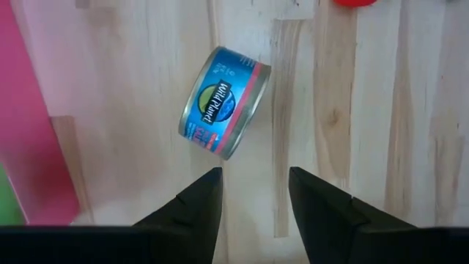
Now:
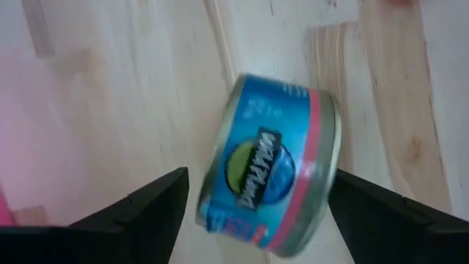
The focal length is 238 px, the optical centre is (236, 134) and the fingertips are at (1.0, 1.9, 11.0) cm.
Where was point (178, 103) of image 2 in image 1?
[175, 60]
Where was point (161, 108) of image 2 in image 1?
[163, 61]
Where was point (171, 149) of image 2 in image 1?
[168, 92]
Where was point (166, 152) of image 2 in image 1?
[164, 94]
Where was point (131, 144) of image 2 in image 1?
[139, 83]
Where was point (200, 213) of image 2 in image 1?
[181, 123]
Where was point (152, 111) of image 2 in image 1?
[157, 63]
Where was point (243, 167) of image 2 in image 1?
[208, 100]
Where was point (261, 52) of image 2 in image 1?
[240, 33]
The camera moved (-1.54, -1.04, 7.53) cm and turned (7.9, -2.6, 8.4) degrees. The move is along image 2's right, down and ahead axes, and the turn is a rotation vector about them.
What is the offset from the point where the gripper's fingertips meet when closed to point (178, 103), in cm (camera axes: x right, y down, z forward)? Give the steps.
Same point in image 1: (175, 60)
Lens distortion: small
Without the rotation = (175, 60) rotated by (-7.9, 2.6, -8.4) degrees = (181, 104)
Disparity in x = 181 − 178 = 3 px, too small to triangulate
Depth by eye ≈ 16.2 cm
Right of the camera = (x − centre x) × depth ÷ focal length = (178 − 236) × 16.2 ÷ 238 = -3.9 cm
Down from the camera = (y − centre y) × depth ÷ focal length = (103 − 134) × 16.2 ÷ 238 = -2.1 cm
Offset = (right, down, depth) − fingertips = (-3.9, -2.1, 16.2) − (1.0, 1.9, 11.0) = (-4.9, -4.0, 5.2) cm
Would closing now pinch that exact spot? no
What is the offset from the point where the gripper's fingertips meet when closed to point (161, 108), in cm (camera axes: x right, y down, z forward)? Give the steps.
Same point in image 1: (163, 61)
Lens distortion: small
Without the rotation = (163, 61) rotated by (-7.9, 2.6, -8.4) degrees = (169, 106)
Disparity in x = 169 − 161 = 8 px, too small to triangulate
Depth by eye ≈ 16.2 cm
Right of the camera = (x − centre x) × depth ÷ focal length = (161 − 236) × 16.2 ÷ 238 = -5.1 cm
Down from the camera = (y − centre y) × depth ÷ focal length = (108 − 134) × 16.2 ÷ 238 = -1.8 cm
Offset = (right, down, depth) − fingertips = (-5.1, -1.8, 16.2) − (1.0, 1.9, 11.0) = (-6.1, -3.7, 5.2) cm
Would closing now pinch that exact spot? no
